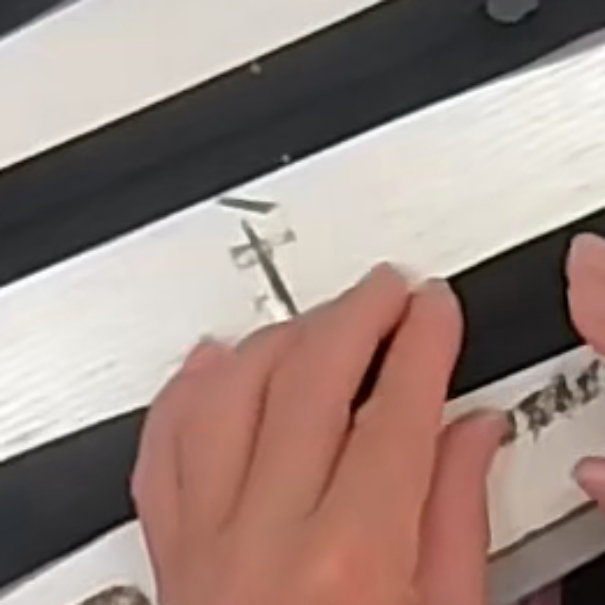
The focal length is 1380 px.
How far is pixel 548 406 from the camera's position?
0.353m

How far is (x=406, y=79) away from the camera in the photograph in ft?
1.220

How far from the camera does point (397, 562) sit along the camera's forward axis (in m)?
0.296

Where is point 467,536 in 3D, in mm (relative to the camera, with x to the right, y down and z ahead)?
(39, 56, 327)

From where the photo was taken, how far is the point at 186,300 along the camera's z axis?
0.367m

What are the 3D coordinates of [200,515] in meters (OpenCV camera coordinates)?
(-0.023, 0.049, 0.315)

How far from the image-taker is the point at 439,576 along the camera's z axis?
1.042 ft

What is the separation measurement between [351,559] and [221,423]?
0.051 meters

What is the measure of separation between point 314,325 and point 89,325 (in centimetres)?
6.6

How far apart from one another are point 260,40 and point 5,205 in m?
0.083

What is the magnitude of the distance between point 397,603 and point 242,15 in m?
0.168

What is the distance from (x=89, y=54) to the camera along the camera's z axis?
378 millimetres

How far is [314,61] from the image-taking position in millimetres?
374

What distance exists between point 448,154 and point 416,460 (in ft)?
0.304

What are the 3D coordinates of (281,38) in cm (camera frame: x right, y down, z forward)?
(-0.6, -7.2, 37.4)

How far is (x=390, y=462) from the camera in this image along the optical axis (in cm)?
31.2

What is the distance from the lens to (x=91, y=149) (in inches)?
14.90

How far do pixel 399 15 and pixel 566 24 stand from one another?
0.045m

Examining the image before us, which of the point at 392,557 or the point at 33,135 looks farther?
the point at 33,135
